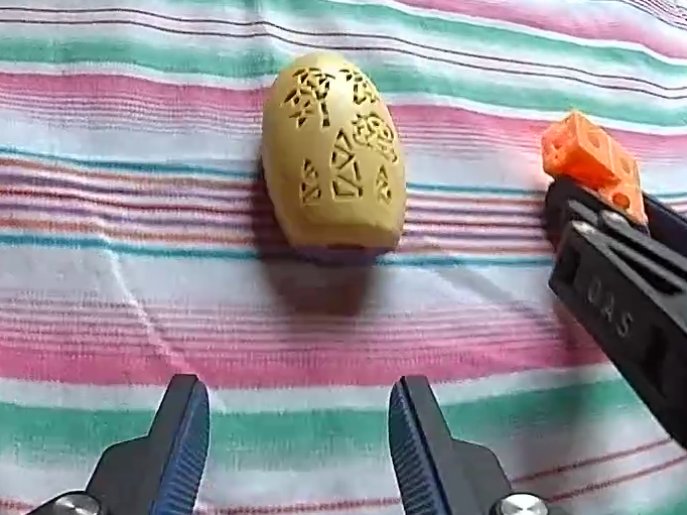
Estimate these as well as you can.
the tan egg-shaped shell at (330, 142) grip opening = 4.2 centimetres
the tan egg-shaped shell at (330, 142) camera distance = 17.4 centimetres
